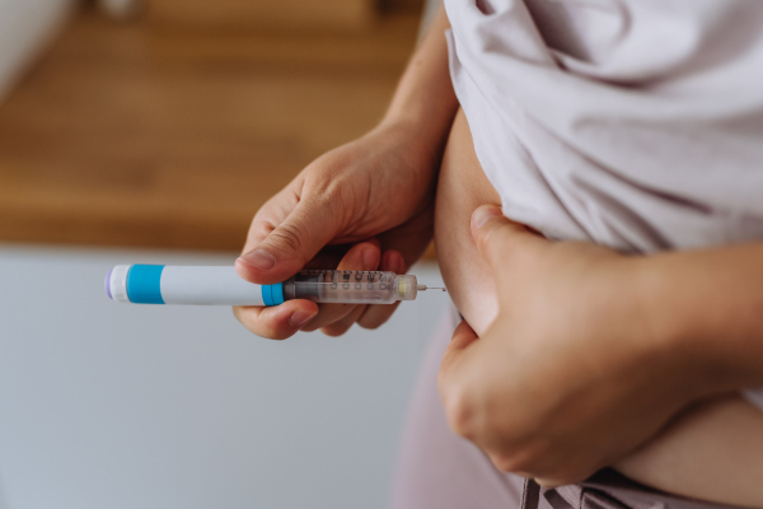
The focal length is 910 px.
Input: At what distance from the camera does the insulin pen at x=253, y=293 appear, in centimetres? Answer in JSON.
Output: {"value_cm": 41.0}
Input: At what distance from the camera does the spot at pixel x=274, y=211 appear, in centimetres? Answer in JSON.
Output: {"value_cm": 46.4}
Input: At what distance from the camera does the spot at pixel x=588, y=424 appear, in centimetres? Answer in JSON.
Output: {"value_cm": 31.6}
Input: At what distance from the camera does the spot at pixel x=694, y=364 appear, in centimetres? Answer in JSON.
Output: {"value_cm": 29.6}
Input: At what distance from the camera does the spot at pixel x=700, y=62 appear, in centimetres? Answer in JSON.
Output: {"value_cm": 31.1}
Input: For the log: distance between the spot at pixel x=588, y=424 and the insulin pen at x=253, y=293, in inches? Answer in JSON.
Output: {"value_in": 6.5}
